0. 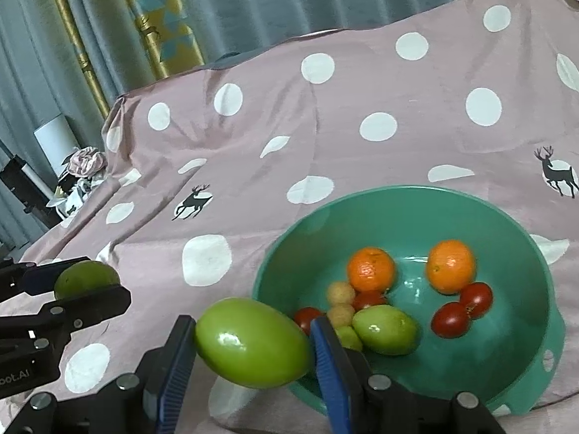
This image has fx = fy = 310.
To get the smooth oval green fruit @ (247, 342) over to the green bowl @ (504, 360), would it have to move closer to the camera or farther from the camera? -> farther
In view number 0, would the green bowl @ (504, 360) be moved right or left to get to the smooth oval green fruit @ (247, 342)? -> left
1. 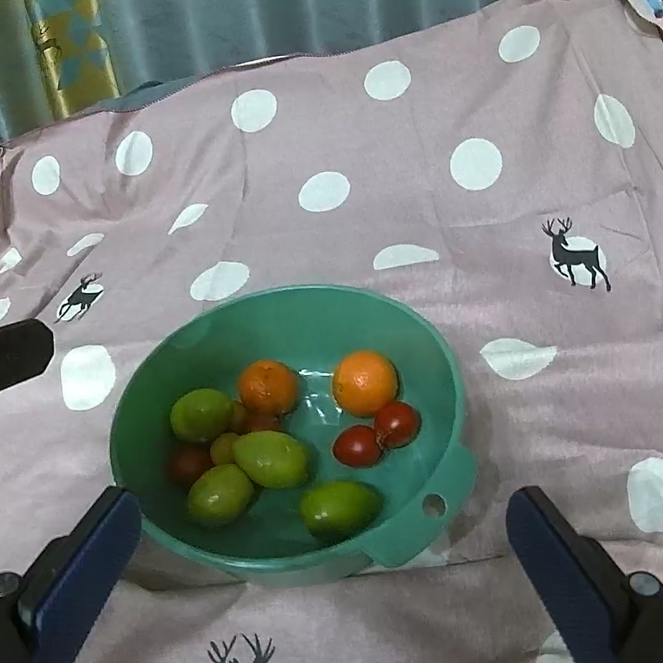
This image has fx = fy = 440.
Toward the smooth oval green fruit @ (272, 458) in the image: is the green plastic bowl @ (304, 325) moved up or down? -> down
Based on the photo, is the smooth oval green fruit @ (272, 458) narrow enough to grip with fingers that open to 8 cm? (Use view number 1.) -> Yes.
